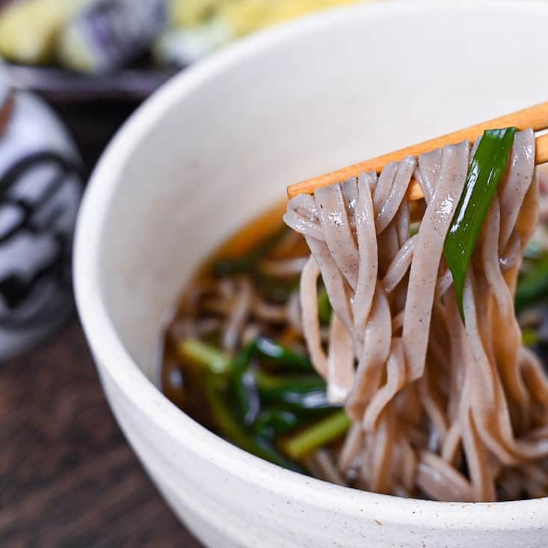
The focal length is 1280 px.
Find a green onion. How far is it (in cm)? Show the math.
Location: (475, 202)
Endpoints: (461, 311), (499, 128)
Apparent size = √((499 − 461)² + (311 − 128)²) = 187 px
Actual size ≈ 3.4 cm
Distance from the camera = focal length × actual size / apparent size = 1280 × 3.4 / 187 = 23.3 cm
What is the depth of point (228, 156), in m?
0.323
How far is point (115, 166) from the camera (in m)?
0.281
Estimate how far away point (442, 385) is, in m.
0.271
